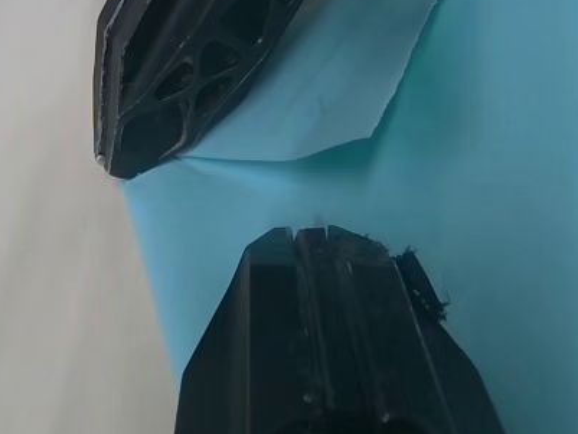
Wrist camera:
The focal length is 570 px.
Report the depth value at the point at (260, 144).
Roughly 107 mm.
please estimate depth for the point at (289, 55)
Roughly 112 mm.
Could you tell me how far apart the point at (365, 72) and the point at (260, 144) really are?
Roughly 24 mm.
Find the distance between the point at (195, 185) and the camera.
Roughly 110 mm.
